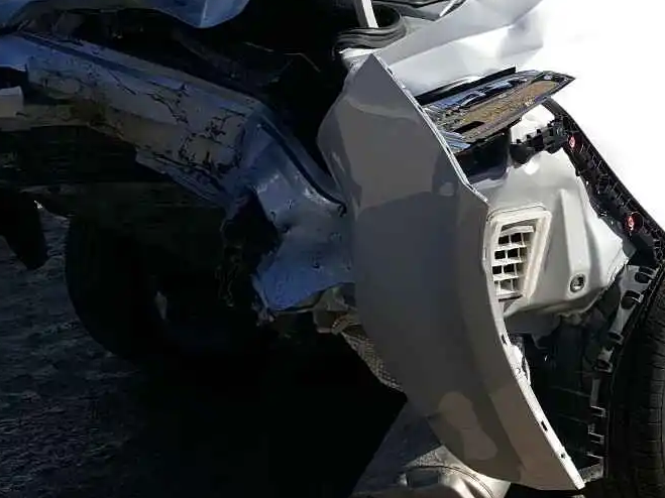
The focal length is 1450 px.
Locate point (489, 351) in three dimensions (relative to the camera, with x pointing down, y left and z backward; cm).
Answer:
(18, -28, -262)

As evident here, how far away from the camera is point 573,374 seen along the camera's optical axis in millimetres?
2883

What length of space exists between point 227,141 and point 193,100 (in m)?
0.15

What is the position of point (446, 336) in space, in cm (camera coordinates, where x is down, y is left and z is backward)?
(16, -21, -263)

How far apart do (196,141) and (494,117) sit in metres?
0.70

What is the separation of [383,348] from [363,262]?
0.17 m

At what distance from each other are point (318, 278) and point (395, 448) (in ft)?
1.56

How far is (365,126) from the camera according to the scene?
8.47ft

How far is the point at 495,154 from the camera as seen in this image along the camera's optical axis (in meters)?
2.69

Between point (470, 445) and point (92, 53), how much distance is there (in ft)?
4.21

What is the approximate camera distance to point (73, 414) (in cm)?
443

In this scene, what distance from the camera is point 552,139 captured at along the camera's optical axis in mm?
2741

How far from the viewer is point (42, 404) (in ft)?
14.8

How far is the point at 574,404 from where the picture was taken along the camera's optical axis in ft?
9.49

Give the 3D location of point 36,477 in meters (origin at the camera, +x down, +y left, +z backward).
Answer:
(0.60, 0.78, -4.06)

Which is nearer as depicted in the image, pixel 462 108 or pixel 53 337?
pixel 462 108

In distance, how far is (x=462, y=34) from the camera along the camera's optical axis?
285 centimetres

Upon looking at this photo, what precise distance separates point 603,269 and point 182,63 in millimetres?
1050

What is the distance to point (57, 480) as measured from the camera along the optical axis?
4.02 meters
